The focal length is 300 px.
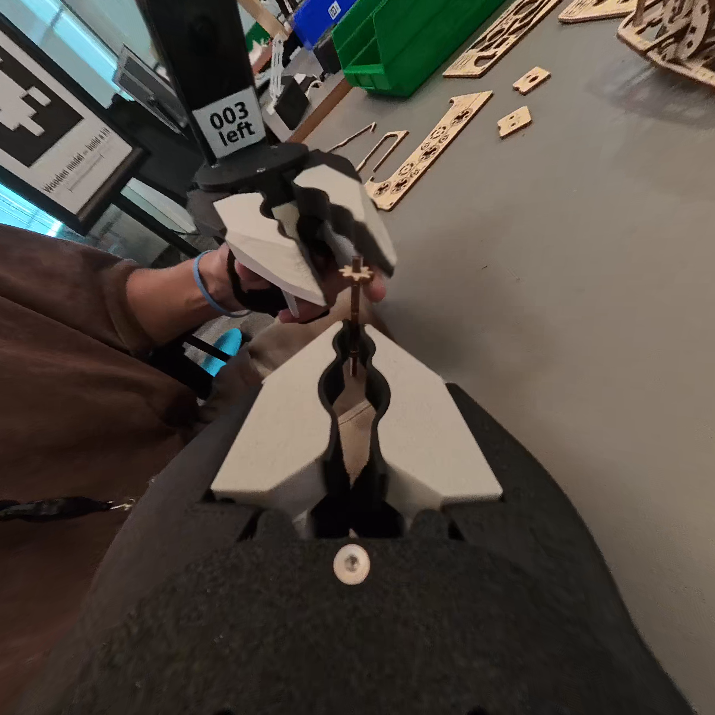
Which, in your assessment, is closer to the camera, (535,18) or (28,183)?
(535,18)

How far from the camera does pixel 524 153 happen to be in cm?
25.4

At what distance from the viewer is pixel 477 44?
39.8 centimetres

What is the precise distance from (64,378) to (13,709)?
0.187m

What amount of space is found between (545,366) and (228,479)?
16.9 cm

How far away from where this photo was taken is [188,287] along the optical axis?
1.088 feet

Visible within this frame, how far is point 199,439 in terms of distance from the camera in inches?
3.02

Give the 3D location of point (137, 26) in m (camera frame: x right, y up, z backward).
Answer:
(-2.557, 3.840, -3.482)

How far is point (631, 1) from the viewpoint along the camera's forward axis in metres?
0.257

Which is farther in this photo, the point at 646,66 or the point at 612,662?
the point at 646,66

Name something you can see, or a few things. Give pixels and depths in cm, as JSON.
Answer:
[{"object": "partly built wooden model", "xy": [673, 38], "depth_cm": 18.5}, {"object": "tabletop", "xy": [542, 309], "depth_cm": 18.3}, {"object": "green bin", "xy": [402, 42], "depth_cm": 40.1}, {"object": "gear", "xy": [356, 273], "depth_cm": 12.7}, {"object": "axle", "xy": [355, 309], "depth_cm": 13.8}]

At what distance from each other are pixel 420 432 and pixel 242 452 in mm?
45

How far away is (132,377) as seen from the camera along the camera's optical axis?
282 millimetres

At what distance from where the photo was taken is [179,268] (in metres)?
0.337

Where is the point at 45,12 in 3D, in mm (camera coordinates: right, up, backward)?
(-3384, 3743, -3254)

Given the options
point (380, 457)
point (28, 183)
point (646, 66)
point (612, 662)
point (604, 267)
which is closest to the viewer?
point (612, 662)

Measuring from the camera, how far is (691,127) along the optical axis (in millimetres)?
181

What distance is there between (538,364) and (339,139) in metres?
0.571
